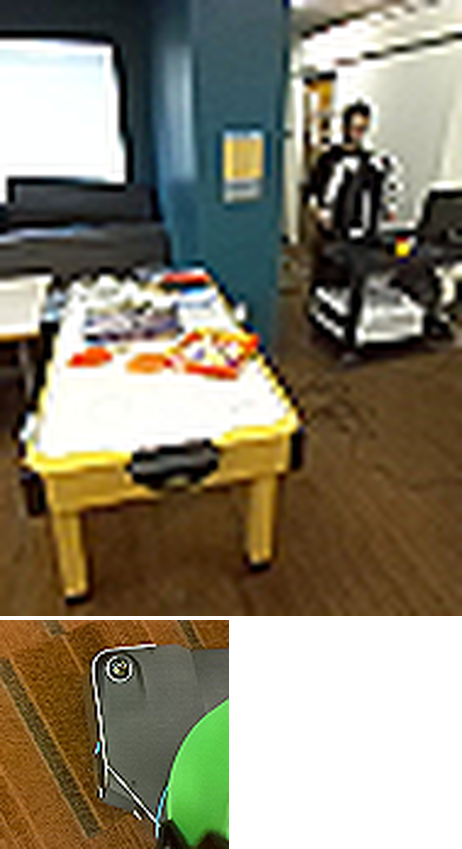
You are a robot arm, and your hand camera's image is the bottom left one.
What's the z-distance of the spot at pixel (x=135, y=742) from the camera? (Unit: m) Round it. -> That's 0.43 meters.
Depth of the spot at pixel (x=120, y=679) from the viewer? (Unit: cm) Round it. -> The camera is 45 centimeters from the spot at pixel (x=120, y=679).
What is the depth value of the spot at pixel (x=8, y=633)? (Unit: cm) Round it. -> Close to 74 centimeters.
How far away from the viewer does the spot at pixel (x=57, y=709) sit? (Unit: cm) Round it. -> About 73 centimeters.
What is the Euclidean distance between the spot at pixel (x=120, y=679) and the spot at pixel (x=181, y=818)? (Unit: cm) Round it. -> 37 centimeters
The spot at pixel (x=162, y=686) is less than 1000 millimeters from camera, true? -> Yes
